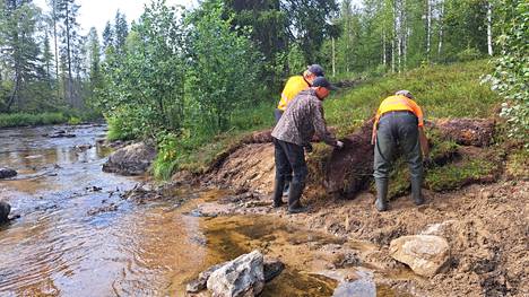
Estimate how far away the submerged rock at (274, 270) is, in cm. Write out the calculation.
Endpoints: (269, 256), (269, 281)
True size ≈ 25.9 cm
Apparent size = 281 − 256 = 25 px
Focal length ≈ 420 px
Depth = focal length × true size ÷ apparent size = 420 × 25.9 ÷ 25 = 435.1 cm
